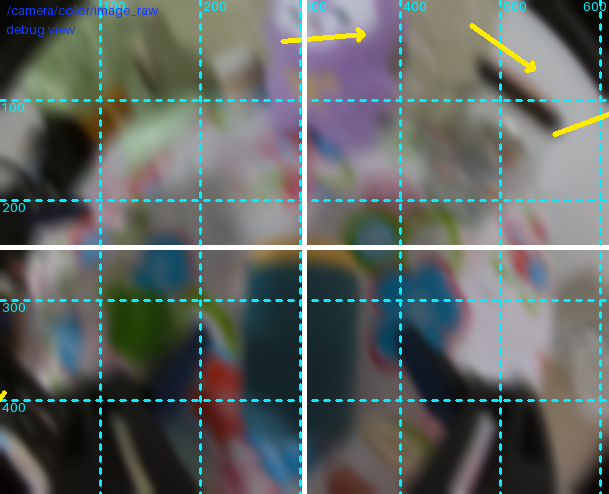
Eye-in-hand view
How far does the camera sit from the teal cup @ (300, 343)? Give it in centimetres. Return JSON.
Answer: {"estimate_cm": 10.5}
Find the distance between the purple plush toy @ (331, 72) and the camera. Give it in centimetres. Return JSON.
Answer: {"estimate_cm": 14.5}
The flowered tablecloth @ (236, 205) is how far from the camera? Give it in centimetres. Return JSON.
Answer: {"estimate_cm": 20.1}
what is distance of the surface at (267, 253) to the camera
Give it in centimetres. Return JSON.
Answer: {"estimate_cm": 12.3}
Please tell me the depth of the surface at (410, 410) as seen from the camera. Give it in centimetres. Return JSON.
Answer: {"estimate_cm": 12.8}
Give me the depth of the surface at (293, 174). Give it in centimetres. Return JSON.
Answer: {"estimate_cm": 20.9}
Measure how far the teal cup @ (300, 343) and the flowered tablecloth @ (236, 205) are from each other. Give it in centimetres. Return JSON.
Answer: {"estimate_cm": 14.2}
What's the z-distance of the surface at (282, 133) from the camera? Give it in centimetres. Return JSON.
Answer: {"estimate_cm": 22.6}
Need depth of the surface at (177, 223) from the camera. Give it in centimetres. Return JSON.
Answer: {"estimate_cm": 19.9}
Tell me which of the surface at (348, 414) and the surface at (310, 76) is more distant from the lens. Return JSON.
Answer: {"estimate": "surface at (310, 76)"}
